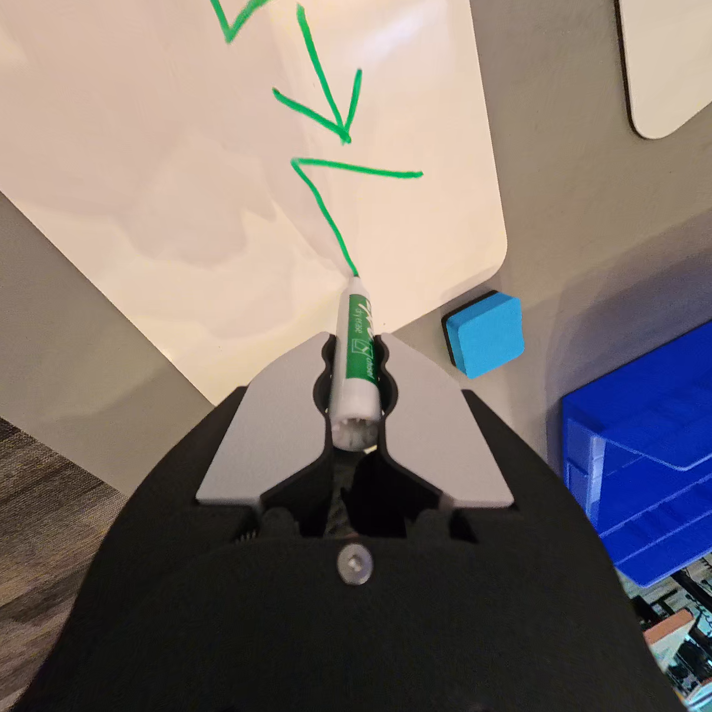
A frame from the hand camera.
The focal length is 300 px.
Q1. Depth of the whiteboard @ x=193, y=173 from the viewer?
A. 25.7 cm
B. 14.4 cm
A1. B

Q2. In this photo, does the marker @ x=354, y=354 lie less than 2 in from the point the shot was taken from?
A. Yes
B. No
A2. B

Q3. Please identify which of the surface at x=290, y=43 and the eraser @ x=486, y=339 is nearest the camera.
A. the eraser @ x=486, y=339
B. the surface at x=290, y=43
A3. B

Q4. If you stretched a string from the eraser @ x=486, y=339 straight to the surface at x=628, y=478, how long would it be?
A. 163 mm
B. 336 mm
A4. B

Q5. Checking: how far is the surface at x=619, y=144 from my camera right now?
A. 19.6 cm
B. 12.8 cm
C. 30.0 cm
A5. A

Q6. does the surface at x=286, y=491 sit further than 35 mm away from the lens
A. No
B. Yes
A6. B

